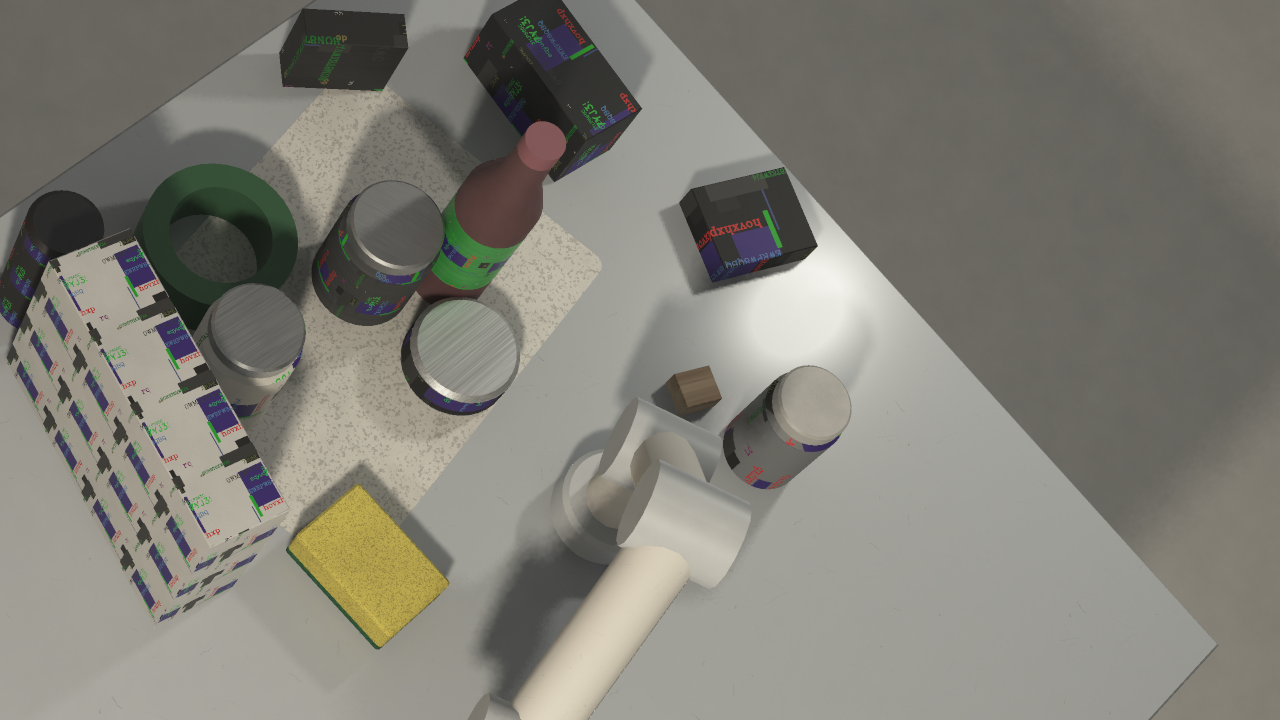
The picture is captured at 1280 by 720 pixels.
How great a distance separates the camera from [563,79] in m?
2.194

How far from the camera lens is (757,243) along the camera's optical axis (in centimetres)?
225.8

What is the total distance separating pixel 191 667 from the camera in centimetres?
199.0

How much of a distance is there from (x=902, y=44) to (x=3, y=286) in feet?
5.981

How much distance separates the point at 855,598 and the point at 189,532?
57.4 centimetres

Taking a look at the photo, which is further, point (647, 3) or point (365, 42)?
point (647, 3)

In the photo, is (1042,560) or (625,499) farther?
(1042,560)

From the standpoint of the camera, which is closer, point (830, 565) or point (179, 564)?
point (179, 564)

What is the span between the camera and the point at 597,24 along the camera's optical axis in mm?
2316

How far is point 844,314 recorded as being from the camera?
7.530ft

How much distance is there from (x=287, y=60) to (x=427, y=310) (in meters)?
0.226

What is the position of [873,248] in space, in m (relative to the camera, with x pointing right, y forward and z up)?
(0.284, 3.488, 0.136)

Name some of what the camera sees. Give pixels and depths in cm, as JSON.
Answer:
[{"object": "jar", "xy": [378, 253], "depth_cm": 204.4}, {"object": "box", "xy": [748, 224], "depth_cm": 226.2}]

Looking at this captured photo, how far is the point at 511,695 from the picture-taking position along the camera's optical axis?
2068 millimetres

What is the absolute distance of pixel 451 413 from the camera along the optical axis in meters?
2.128

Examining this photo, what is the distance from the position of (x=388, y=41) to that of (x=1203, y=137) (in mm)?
1838

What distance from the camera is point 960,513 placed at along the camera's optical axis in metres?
2.263

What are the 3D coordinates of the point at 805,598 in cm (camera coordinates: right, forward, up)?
(12.6, 218.5, -18.2)
